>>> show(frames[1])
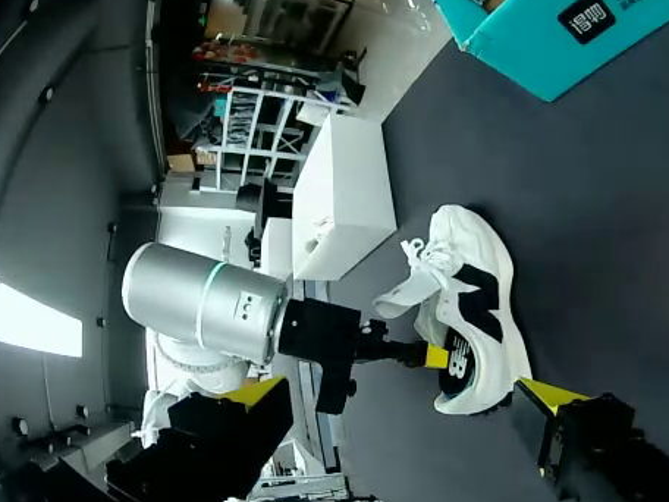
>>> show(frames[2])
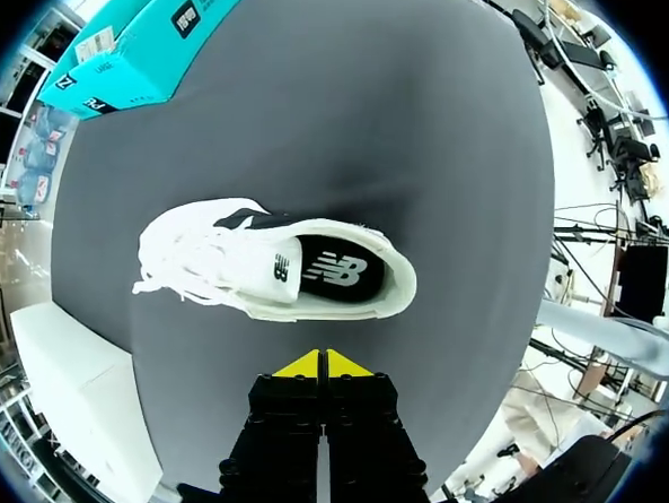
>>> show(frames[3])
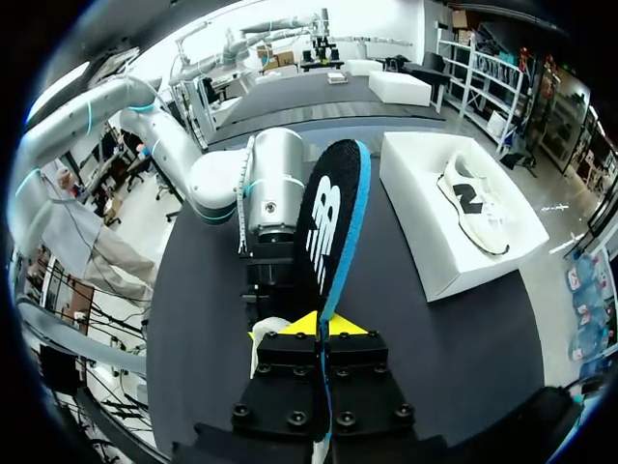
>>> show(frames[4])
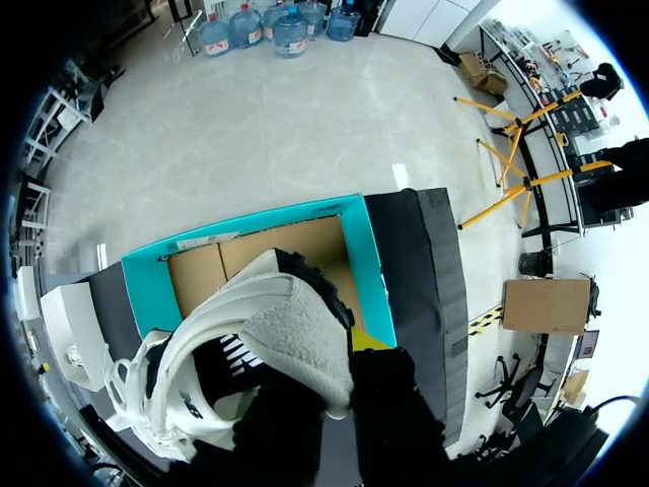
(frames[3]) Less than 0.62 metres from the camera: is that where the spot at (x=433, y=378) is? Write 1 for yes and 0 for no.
1

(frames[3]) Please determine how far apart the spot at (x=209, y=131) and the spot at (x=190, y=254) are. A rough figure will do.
Looks like 1.61 metres.

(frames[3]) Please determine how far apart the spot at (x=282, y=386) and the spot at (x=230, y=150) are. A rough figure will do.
~1.03 metres

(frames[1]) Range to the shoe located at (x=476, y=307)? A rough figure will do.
About 0.33 metres from the camera.

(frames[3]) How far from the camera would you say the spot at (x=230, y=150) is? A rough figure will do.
Estimated at 0.85 metres.

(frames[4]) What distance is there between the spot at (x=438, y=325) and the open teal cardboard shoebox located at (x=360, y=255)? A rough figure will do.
~0.31 metres

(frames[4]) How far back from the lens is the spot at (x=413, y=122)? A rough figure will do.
The camera is 1.37 metres from the spot at (x=413, y=122).

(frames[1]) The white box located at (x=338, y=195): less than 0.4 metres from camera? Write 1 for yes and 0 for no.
0

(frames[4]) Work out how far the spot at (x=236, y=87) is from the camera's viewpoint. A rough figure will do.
Depth: 1.10 metres.

